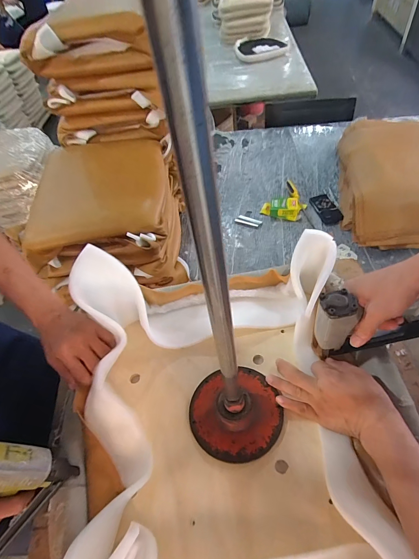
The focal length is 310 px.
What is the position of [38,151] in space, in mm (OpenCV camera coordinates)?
(-996, -742, 1924)

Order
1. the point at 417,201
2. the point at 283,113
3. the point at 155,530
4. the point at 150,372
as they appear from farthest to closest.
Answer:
the point at 283,113, the point at 417,201, the point at 150,372, the point at 155,530

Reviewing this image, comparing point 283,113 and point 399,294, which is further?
point 283,113

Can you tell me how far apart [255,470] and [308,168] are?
4.442 ft

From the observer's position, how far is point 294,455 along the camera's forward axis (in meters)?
0.432

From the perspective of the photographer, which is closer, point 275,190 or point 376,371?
point 376,371

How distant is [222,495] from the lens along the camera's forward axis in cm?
40.9

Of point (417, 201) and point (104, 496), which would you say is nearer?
point (104, 496)

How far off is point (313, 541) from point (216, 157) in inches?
60.69

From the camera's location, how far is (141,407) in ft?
1.628

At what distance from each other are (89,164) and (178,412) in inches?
34.74

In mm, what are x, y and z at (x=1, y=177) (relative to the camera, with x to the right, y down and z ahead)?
(-1153, -559, 1818)

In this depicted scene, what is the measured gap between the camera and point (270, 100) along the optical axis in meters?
2.366

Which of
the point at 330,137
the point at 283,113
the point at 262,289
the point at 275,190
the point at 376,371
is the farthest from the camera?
the point at 283,113

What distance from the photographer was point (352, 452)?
0.414m

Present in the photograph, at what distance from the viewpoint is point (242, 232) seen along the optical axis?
1.246 metres

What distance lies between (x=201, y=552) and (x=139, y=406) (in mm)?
216

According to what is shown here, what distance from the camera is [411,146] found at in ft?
3.935

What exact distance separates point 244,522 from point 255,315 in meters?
0.321

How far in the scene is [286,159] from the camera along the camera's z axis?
151.8 centimetres

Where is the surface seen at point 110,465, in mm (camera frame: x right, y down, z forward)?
(-145, 274, 441)

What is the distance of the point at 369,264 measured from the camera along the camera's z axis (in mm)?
1040

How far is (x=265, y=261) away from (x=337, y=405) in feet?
2.434
